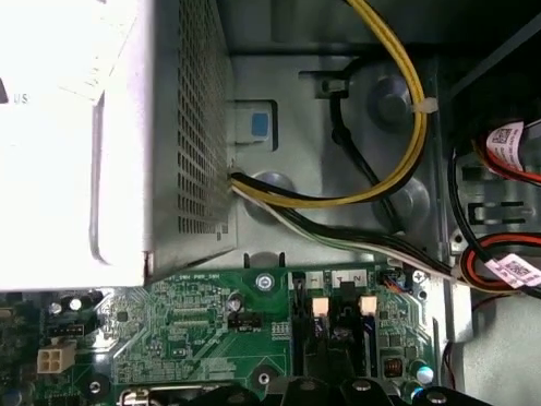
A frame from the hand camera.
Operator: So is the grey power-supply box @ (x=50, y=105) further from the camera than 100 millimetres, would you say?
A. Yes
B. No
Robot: B
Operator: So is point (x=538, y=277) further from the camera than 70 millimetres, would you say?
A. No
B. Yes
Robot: B
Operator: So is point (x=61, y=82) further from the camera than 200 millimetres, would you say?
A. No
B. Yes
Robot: A
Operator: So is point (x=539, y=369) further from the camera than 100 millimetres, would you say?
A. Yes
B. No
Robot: A
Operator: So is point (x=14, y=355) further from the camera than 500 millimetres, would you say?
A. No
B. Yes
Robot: A
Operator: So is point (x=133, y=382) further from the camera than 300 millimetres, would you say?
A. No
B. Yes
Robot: A
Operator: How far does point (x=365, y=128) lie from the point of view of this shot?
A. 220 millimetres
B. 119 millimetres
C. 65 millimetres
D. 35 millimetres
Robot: A
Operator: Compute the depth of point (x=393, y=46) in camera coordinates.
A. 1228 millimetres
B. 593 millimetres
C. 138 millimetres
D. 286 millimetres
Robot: C
